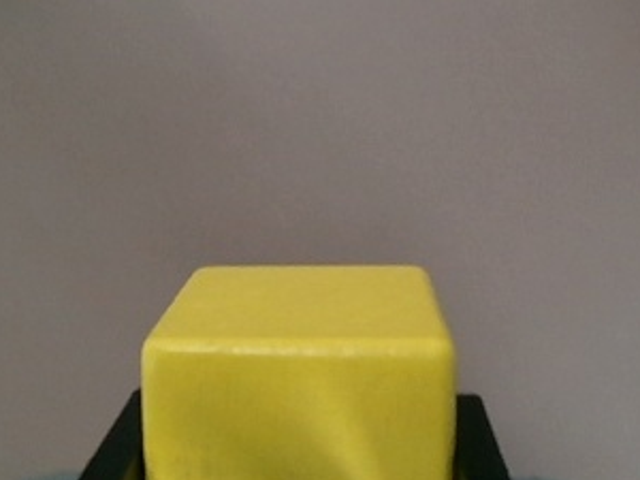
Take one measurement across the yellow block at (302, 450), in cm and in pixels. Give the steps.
Physical size ~ 5.0 cm
Opposite edges: (144, 453), (453, 449)
Size in the image = sqrt((453 - 144)**2 + (453 - 449)**2) = 309 px
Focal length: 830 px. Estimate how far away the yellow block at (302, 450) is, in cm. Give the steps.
Depth = focal length * physical size / size in the image = 830 * 5.0 / 309 = 13.4 cm
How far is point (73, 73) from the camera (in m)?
0.48
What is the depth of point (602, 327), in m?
0.51
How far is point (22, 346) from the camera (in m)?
0.50
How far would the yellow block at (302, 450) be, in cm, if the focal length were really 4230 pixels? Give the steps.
Depth = focal length * physical size / size in the image = 4230 * 5.0 / 309 = 68.4 cm
